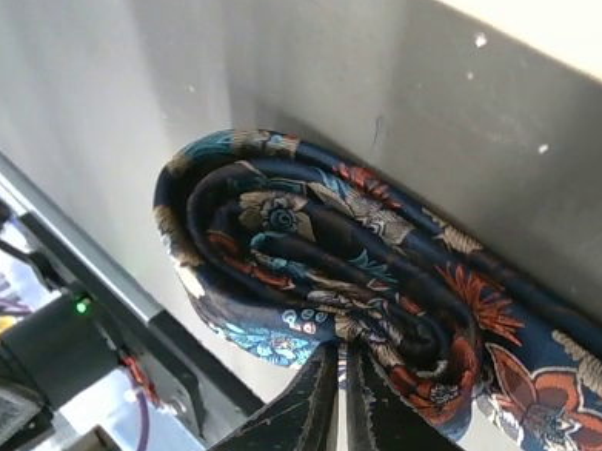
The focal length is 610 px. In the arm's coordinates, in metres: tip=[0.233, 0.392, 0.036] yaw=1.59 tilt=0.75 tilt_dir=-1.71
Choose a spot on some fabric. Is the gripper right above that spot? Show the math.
Fabric: pixel (297, 251)
Going straight down, the gripper lands at: (404, 301)
Error right in the image ~ -0.017 m
Error up in the image ~ 0.020 m
Image right, in the arm's axes = (cos(yaw), sin(yaw)) = (cos(1.59), sin(1.59)) = (-0.019, 1.000)
Image up, in the arm's axes = (-sin(yaw), cos(yaw)) = (-1.000, -0.019)
Move = error right * image right + error up * image up = -0.017 * (-0.019, 1.000) + 0.020 * (-1.000, -0.019) = (-0.020, -0.017) m
Goal = tip + move = (0.233, 0.392) + (-0.020, -0.017) = (0.213, 0.375) m
Length of the move = sqrt((-0.020)**2 + (-0.017)**2) = 0.026 m
Lined up (within 0.02 m)? 0.026 >= 0.02, so no
